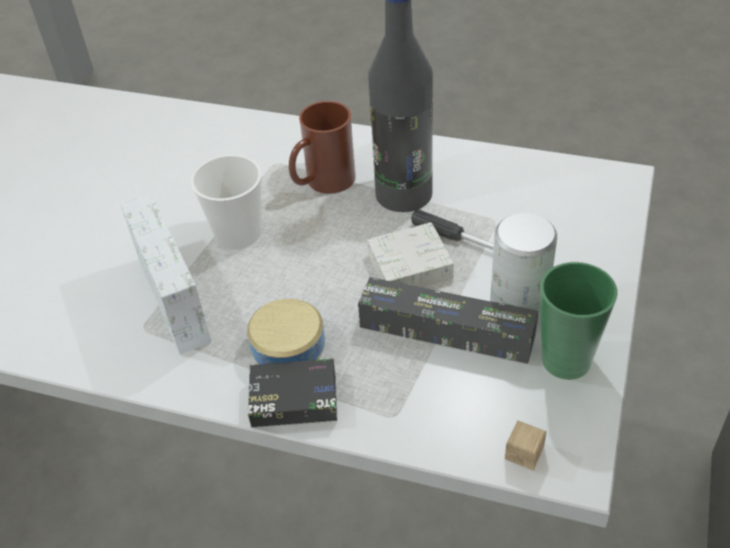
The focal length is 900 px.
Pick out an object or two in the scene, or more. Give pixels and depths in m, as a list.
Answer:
- box [448, 320]: 0.971 m
- cup [572, 331]: 0.892 m
- can [522, 259]: 0.932 m

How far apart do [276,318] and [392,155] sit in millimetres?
252

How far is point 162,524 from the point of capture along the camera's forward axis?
5.141 ft

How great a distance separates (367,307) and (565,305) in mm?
215

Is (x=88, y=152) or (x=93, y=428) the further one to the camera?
(x=93, y=428)

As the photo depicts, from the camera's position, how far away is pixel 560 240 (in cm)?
110.7

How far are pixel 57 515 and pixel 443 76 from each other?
1508mm

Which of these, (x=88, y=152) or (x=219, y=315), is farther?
(x=88, y=152)

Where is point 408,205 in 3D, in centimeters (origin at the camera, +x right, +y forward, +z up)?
(5.6, 114.9, 8.7)

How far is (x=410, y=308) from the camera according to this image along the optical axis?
98.6 cm

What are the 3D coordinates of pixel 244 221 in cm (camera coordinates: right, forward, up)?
(-14.7, 109.0, 6.4)

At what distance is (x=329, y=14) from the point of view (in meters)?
2.718

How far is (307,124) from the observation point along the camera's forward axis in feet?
3.838

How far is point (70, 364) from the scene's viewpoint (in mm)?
1013

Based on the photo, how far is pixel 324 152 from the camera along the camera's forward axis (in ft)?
3.740

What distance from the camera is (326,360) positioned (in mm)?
965

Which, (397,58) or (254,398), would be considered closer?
(254,398)

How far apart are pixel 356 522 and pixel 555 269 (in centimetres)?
79.3
